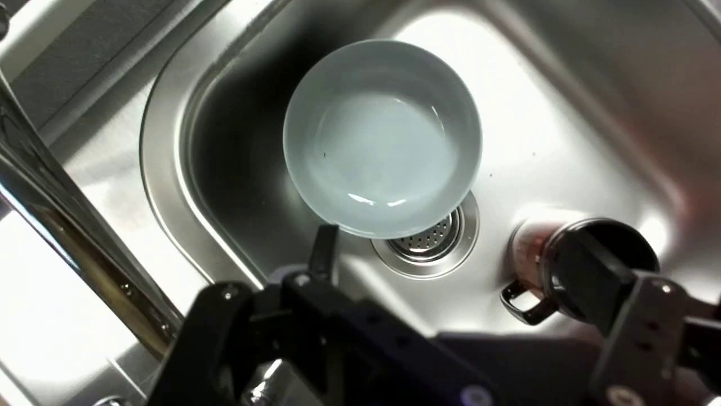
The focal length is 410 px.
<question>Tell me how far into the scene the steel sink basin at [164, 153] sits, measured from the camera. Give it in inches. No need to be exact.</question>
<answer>11</answer>
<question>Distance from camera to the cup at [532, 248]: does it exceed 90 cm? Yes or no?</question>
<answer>no</answer>
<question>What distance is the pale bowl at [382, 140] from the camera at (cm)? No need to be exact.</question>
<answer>44</answer>
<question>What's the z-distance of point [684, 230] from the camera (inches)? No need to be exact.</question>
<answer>17</answer>
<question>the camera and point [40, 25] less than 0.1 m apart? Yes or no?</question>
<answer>no</answer>
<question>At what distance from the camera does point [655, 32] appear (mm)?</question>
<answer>372</answer>
